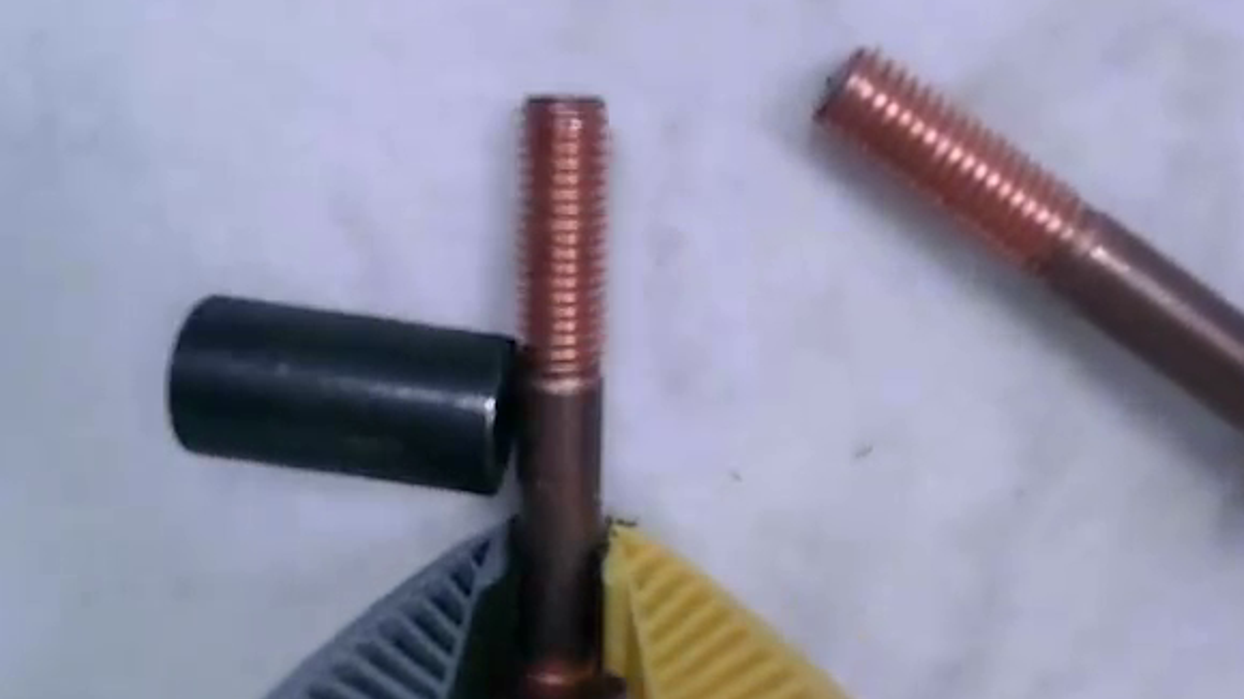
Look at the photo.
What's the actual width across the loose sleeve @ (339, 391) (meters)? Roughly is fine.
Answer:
0.02 m
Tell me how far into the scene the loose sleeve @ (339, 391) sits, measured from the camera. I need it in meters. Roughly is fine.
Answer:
0.10 m
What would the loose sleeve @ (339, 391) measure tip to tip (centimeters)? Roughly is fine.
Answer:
4 cm
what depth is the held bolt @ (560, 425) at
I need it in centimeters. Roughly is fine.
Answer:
11 cm
